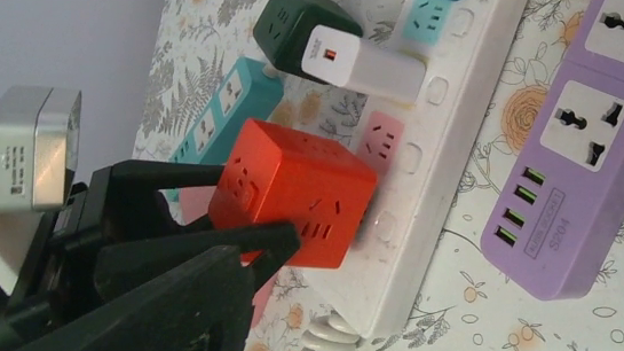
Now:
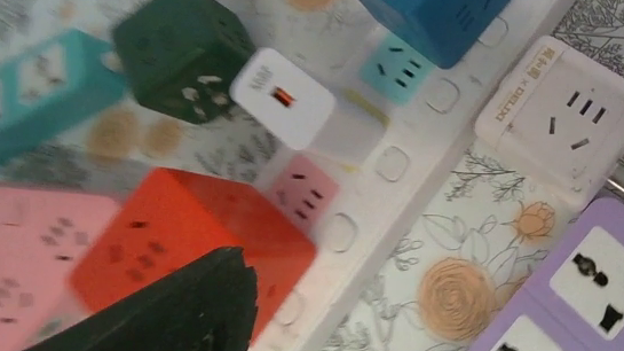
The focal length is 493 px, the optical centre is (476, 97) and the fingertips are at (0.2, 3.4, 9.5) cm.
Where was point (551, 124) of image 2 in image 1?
out of view
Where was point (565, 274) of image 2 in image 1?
[596, 34]
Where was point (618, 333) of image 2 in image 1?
out of view
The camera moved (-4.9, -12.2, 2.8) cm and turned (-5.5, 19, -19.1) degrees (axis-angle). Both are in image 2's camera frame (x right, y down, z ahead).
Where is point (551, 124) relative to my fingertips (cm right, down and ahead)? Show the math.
Same point in image 1: out of view, so can't triangulate
Depth by eye ≈ 20.5 cm
Right of the camera = (x - centre x) * depth / focal length = (551 - 476) * 20.5 / 493 = 3.1 cm
Down from the camera = (y - centre y) * depth / focal length = (124 - 97) * 20.5 / 493 = 1.1 cm
From the fingertips = (right, down, depth) - fingertips = (3.1, 1.1, 20.5) - (0.2, 3.4, 9.5) = (2.9, -2.3, 11.0) cm
Between the fingers? no
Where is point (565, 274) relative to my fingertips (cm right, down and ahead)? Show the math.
Same point in image 1: (596, 34)
Lens distortion: small
With the camera's turn undone = (596, 34) rotated by (5.5, -19, 19.1) degrees = (455, 4)
Parallax in y = 4 - 274 = -270 px
Pixels from centre = 4 - 97 = -93 px
Depth = (focal length * move down - pixels from centre * move ahead) / parallax = (493 * (-12.2) - (-93) * 2.8) / (-270) = (-6014.6 - (-260.4)) / (-270) = -5754.2 / (-270) = 21.3 cm
Right of the camera = (x - centre x) * depth / focal length = (565 - 476) * 21.3 / 493 = 3.8 cm
Down from the camera = (y - centre y) * depth / focal length = (274 - 97) * 21.3 / 493 = 7.6 cm
From the fingertips = (right, down, depth) - fingertips = (3.8, 7.6, 21.3) - (0.2, 3.4, 9.5) = (3.6, 4.2, 11.8) cm
Between the fingers? no
